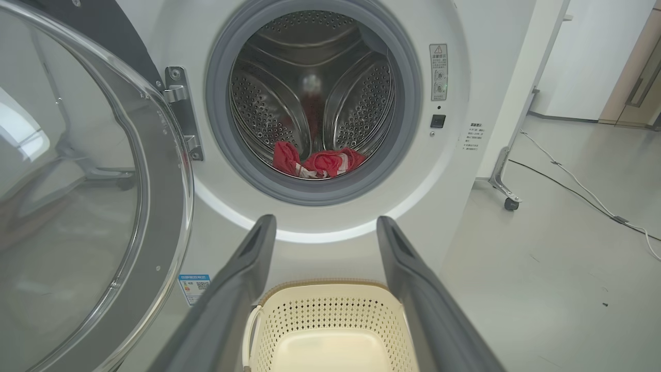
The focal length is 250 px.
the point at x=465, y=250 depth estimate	0.786 m
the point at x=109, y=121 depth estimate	0.221 m
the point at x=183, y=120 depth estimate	0.354 m
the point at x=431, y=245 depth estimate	0.493 m
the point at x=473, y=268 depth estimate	0.717 m
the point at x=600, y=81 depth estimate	2.114 m
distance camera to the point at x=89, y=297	0.210 m
